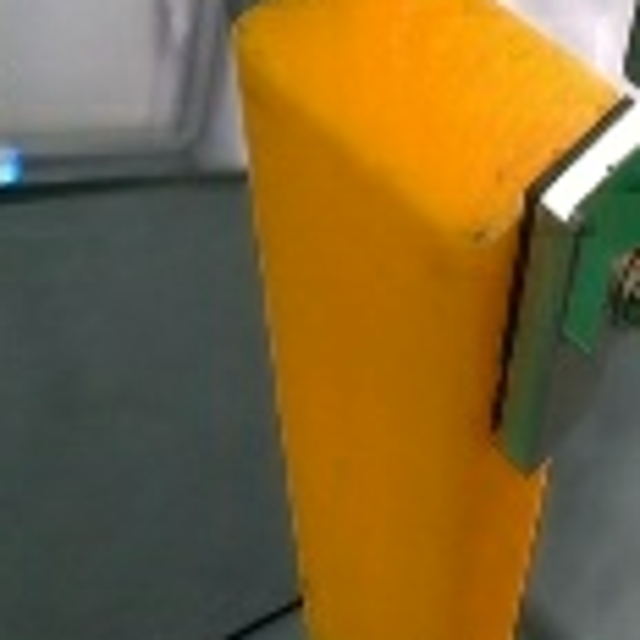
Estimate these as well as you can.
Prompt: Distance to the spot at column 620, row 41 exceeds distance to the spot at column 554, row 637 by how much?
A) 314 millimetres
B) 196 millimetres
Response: B)

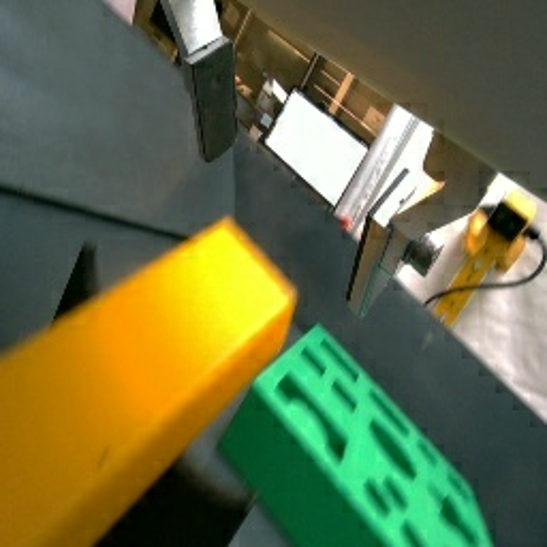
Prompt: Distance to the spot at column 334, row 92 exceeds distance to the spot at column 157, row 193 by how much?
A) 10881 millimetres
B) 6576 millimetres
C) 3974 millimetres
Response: C)

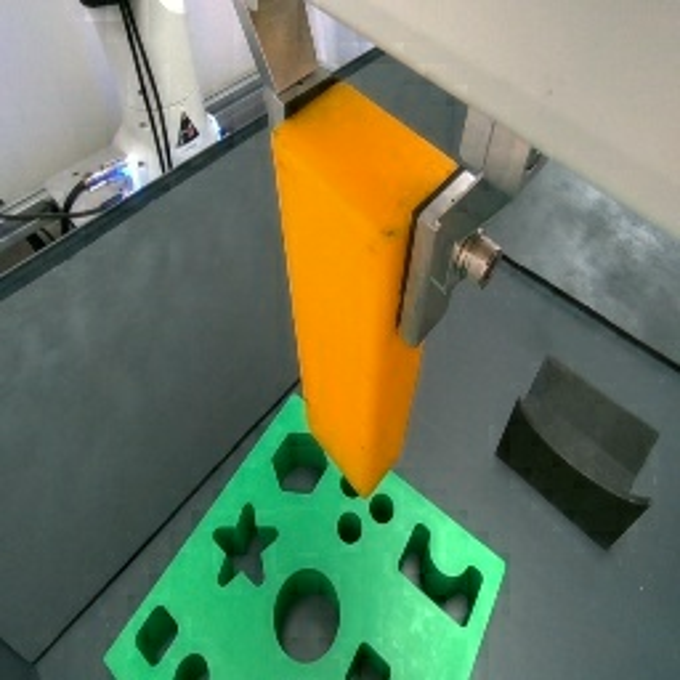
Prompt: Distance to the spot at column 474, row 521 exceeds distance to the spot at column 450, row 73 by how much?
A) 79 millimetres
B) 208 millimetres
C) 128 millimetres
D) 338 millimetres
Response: D)

